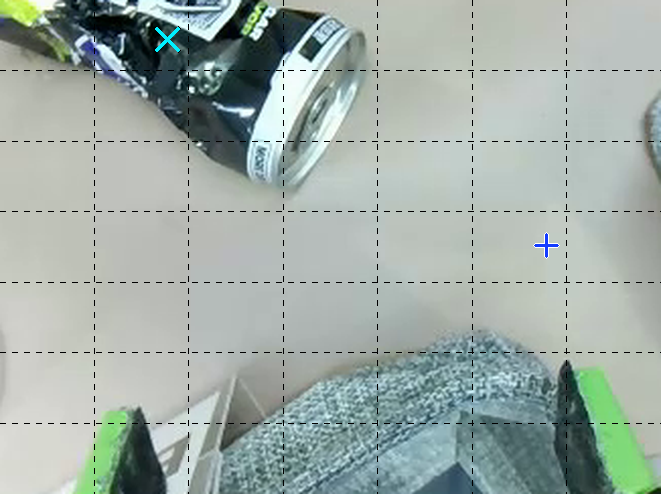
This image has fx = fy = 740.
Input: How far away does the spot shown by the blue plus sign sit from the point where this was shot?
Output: 23.5 centimetres
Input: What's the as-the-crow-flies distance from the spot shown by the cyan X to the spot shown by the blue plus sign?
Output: 13.6 centimetres
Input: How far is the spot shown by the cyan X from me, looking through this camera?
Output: 20.7 centimetres
